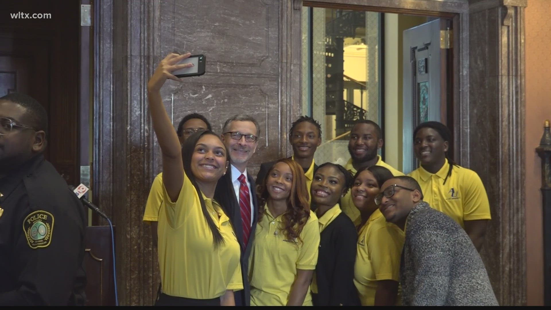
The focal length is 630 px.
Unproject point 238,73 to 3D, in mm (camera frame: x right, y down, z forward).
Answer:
(-254, -565, 4316)

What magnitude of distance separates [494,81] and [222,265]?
11.1 feet

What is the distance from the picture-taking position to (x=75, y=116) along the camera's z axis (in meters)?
5.75

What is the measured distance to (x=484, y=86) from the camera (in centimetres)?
499

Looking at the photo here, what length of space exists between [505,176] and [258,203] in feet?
8.90

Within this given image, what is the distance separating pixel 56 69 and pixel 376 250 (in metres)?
3.89

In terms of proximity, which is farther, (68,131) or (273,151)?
(68,131)

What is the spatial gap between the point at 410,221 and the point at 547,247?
2935 millimetres

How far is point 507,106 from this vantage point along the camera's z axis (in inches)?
194

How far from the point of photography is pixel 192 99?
420cm

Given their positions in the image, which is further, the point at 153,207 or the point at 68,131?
the point at 68,131

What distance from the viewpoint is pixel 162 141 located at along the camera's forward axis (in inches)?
79.3

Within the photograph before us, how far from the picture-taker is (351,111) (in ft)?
27.4

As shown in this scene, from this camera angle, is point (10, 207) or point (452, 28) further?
point (452, 28)

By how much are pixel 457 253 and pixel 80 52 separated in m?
2.89

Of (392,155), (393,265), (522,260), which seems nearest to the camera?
(393,265)

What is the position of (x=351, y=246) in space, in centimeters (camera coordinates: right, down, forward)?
(36, 43, 293)

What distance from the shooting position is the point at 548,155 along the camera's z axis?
4.96m

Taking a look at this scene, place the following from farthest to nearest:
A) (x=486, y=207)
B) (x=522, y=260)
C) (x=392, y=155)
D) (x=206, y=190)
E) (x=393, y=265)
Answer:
(x=392, y=155) > (x=522, y=260) > (x=486, y=207) > (x=393, y=265) > (x=206, y=190)

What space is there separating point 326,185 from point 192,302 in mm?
1089

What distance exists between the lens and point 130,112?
4.00 m

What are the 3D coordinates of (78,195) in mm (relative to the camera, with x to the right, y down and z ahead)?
(-1073, 221, 3408)

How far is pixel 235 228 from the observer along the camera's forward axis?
105 inches
